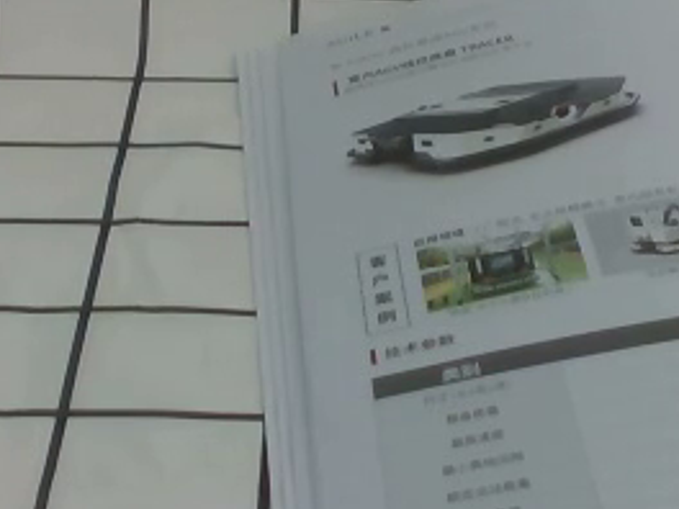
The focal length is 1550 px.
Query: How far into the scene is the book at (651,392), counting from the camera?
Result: 366 millimeters.
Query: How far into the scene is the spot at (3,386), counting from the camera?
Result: 393 millimeters.
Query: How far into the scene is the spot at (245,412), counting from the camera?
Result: 382 millimeters.
